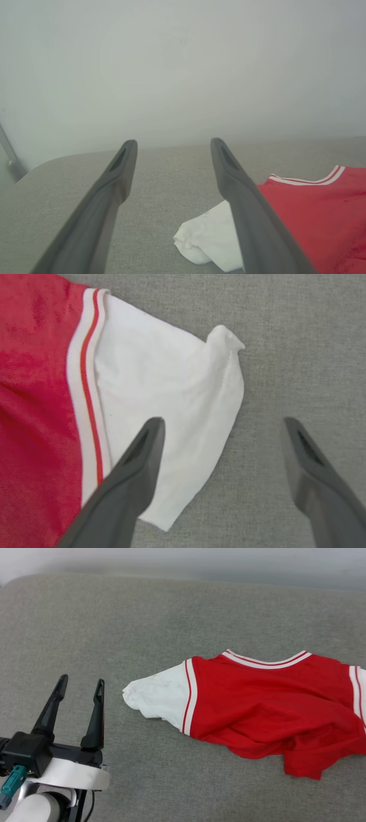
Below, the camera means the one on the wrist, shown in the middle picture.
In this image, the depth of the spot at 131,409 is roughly 7.5 inches.
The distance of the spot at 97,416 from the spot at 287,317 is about 5.8 inches.
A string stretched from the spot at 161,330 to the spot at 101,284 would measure 2.3 inches.
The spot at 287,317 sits 7.9 inches from the camera.
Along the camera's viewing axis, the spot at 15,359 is 7.6 inches out.
